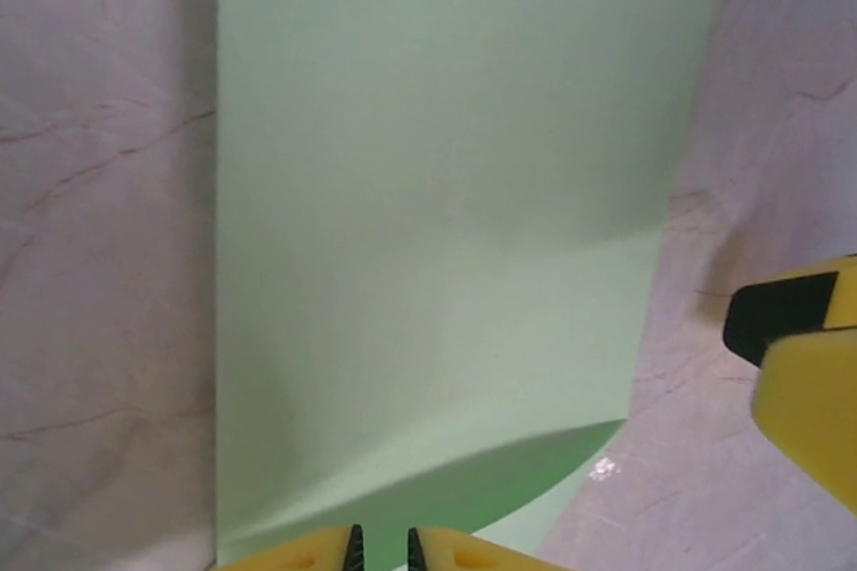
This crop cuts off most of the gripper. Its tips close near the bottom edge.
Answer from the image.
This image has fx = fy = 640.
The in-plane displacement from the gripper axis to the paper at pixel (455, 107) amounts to 12 millimetres to the right and 58 millimetres up.
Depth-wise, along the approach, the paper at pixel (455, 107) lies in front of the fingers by 41 millimetres.
